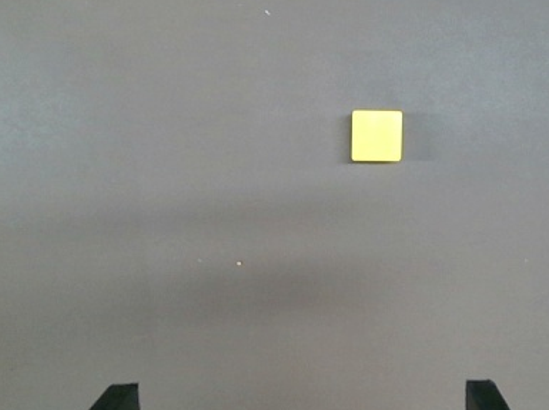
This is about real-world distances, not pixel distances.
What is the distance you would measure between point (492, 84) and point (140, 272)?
17.30 inches

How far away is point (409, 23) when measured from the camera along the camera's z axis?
1.836ft

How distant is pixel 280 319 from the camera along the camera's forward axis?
62.5 cm

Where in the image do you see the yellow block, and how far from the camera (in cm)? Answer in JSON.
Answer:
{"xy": [377, 137], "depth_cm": 53.5}

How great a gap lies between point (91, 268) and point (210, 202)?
16.0 cm

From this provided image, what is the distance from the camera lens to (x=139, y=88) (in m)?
0.623

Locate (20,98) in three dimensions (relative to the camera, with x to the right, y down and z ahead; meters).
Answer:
(-0.282, -0.120, 0.650)

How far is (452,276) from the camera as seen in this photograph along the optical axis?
0.583 metres

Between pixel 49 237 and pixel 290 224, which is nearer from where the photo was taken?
pixel 290 224

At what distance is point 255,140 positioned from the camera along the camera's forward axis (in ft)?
1.988

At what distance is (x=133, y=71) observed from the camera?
622 millimetres

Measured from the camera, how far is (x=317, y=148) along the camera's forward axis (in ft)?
1.950

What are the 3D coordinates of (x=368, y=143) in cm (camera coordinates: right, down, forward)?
(9.3, -6.1, 53.7)

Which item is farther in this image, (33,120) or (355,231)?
(33,120)

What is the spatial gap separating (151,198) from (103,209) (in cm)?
5.9

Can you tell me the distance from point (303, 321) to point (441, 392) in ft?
0.569

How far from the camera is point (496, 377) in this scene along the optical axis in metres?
0.587
